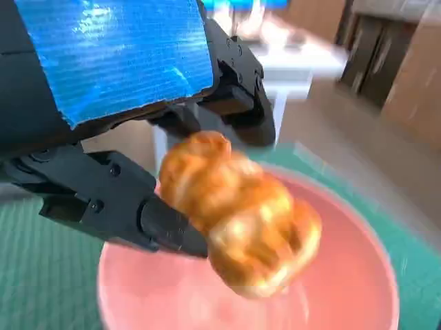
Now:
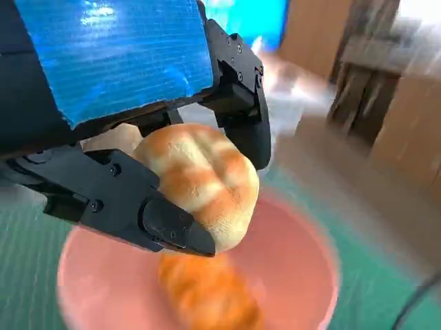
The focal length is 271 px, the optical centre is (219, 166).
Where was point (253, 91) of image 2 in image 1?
on the gripper
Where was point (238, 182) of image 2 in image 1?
moved
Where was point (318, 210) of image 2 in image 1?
[339, 186]
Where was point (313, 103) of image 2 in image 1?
[326, 67]
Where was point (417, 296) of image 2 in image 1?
out of view
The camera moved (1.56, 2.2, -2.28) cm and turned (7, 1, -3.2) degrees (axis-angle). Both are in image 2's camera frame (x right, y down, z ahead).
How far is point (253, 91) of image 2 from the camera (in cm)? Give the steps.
In image 1: it moves with the camera, so can't triangulate
Estimated depth ≈ 13.2 cm
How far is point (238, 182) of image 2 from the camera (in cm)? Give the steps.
In image 1: it moved, so can't triangulate
Estimated depth ≈ 12.9 cm
